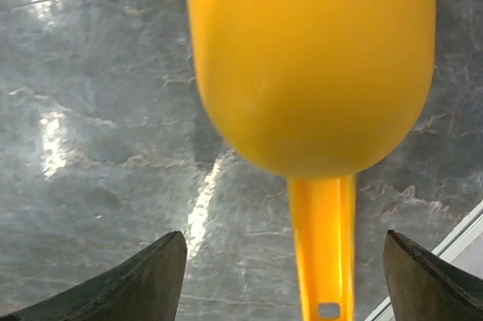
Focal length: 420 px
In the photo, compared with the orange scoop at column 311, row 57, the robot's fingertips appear lower.
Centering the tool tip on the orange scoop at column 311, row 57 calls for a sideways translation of 0.6 centimeters to the right.
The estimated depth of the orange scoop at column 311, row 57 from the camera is 8.1 centimeters.
